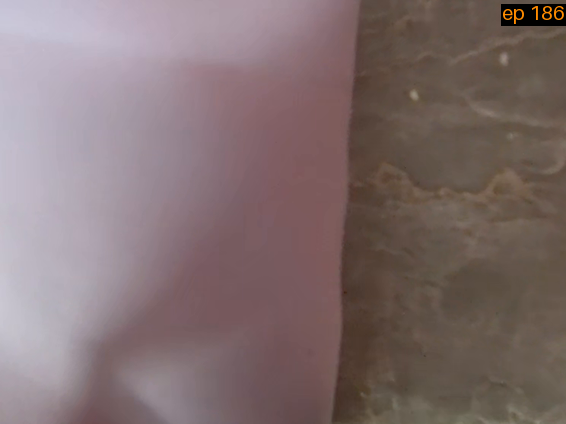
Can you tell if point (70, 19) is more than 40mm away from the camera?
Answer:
Yes.
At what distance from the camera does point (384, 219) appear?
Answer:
119mm.
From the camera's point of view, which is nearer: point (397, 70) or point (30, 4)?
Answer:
Point (30, 4).
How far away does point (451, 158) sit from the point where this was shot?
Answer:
118mm.
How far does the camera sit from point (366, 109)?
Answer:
116mm.
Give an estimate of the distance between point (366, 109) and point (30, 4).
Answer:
72mm.
